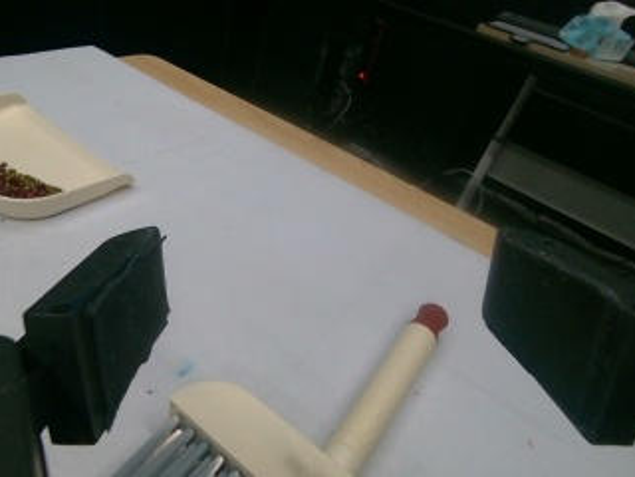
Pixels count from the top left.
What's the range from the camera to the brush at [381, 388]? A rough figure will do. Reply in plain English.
From the viewpoint of this photo, the brush at [381, 388] is 245 millimetres away.
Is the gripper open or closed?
Open
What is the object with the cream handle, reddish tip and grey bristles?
A brush
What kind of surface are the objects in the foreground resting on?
They are on a table with a white covering and a light wooden edge.
